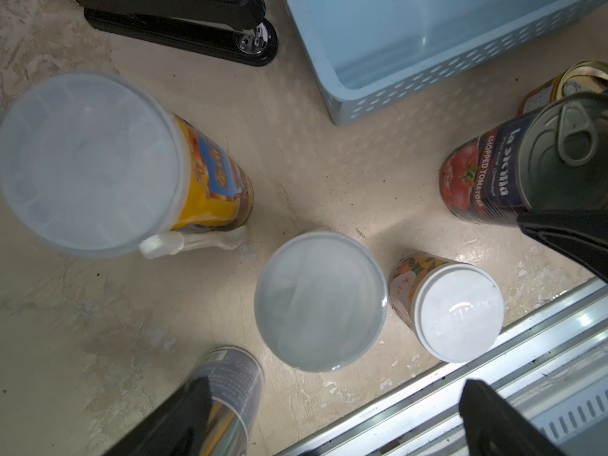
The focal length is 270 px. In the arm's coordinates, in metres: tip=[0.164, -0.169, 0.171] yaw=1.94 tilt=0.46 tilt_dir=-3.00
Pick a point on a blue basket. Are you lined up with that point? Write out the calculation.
Blue basket: at (382, 48)
Going straight down, the gripper lands at: (332, 353)
Gap right in the image ~ 0.055 m
Gap up in the image ~ 0.203 m
Image right, in the arm's axes = (cos(yaw), sin(yaw)) = (cos(1.94), sin(1.94)) = (-0.361, 0.933)
Image up, in the arm's axes = (-sin(yaw), cos(yaw)) = (-0.933, -0.361)
Move = gap right * image right + gap up * image up = 0.055 * (-0.361, 0.933) + 0.203 * (-0.933, -0.361) = (-0.209, -0.022) m
New position = tip + move = (0.164, -0.169) + (-0.209, -0.022) = (-0.045, -0.191) m
Length of the move = sqrt((-0.209)**2 + (-0.022)**2) = 0.210 m
Lined up (within 0.02 m)? 0.210 >= 0.02, so no
